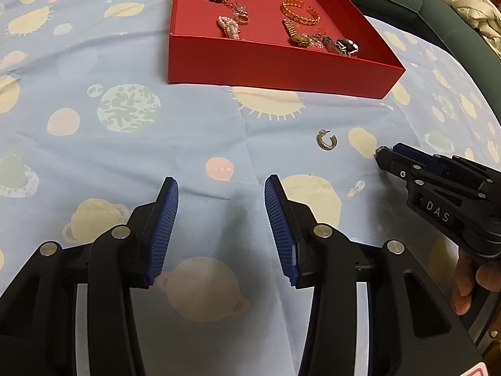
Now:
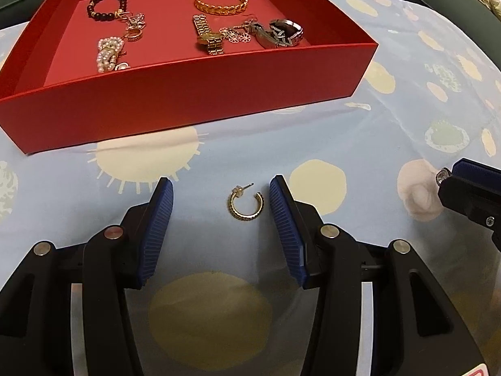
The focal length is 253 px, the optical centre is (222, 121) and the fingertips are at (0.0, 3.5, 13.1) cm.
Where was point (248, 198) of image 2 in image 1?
[327, 138]
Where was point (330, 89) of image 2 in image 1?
[370, 91]
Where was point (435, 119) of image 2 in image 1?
[433, 129]
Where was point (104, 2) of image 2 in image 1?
out of view
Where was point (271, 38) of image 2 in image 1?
[337, 49]
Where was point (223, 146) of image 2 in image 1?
[313, 106]
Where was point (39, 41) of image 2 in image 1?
[177, 2]
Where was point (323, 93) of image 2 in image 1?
[365, 92]
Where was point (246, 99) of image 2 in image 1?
[321, 83]
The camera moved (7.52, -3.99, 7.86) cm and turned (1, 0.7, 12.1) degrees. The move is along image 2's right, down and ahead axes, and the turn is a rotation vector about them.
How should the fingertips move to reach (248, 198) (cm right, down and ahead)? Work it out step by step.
Match in image 1: (327, 138)
Lens distortion: small
Corrected for the turn = (327, 138) rotated by (-1, -0.7, -12.1) degrees = (325, 120)
Parallax in y = 120 − 198 = -78 px
Pixels from centre = 120 − 121 = -1 px
Depth = (focal length × move down − pixels from centre × move ahead) ÷ parallax = (253 × (-3.99) − (-1) × 7.86) ÷ (-78) = (-1009.47 − (-7.86)) ÷ (-78) = -1001.61 ÷ (-78) = 12.8 cm
Right of the camera = (x − centre x) × depth ÷ focal length = (248 − 222) × 12.8 ÷ 253 = 1.3 cm
Down from the camera = (y − centre y) × depth ÷ focal length = (198 − 121) × 12.8 ÷ 253 = 3.9 cm
From the fingertips = (right, down, depth) − fingertips = (1.3, 3.9, 12.8) − (0.0, 3.5, 13.1) = (1.3, 0.4, -0.3) cm
Would closing now pinch that exact spot? yes
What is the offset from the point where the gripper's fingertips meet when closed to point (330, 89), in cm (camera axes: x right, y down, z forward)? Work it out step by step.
Match in image 1: (370, 91)
Lens distortion: too large to triangulate
Depth by eye ≈ 15.8 cm
Right of the camera ≈ 7.2 cm
Down from the camera ≈ -2.2 cm
From the fingertips = (right, down, depth) − fingertips = (7.2, -2.2, 15.8) − (0.0, 3.5, 13.1) = (7.2, -5.7, 2.7) cm
Would closing now pinch that exact spot? no
